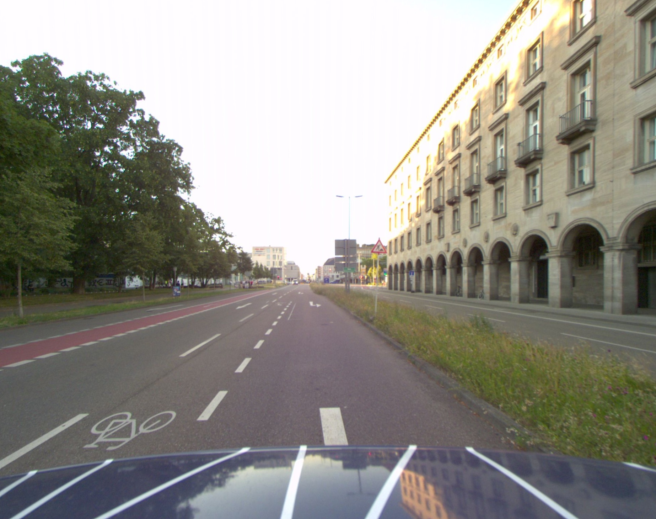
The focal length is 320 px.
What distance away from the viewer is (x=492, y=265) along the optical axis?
27.2 meters

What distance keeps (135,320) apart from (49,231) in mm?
5171

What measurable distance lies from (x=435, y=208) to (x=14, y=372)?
37.0 metres

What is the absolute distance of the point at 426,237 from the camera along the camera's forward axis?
135 ft

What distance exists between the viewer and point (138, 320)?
46.5ft

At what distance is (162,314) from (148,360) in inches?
447

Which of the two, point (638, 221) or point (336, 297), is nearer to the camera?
point (638, 221)

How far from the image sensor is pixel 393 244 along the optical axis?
57.0 m

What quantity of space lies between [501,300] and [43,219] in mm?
30424

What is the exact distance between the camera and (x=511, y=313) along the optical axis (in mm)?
18559

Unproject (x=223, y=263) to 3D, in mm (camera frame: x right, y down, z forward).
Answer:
(-14215, 552, 42400)

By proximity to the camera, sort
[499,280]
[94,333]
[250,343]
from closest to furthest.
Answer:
[250,343] < [94,333] < [499,280]

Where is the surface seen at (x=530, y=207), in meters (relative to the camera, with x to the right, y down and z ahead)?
(13.04, -3.27, 22.63)

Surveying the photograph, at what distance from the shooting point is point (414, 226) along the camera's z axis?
46.4 m

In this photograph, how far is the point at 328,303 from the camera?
22004 millimetres

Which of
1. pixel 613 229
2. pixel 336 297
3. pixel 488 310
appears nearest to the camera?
pixel 613 229

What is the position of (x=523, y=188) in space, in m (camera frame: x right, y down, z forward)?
(13.07, -4.67, 23.54)

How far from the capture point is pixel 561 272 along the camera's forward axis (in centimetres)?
1984

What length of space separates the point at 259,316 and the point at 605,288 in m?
17.0

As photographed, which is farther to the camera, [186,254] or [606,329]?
[186,254]

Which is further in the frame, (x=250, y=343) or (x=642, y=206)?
(x=642, y=206)

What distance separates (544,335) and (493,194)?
61.8 feet

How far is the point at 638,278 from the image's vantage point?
19124mm
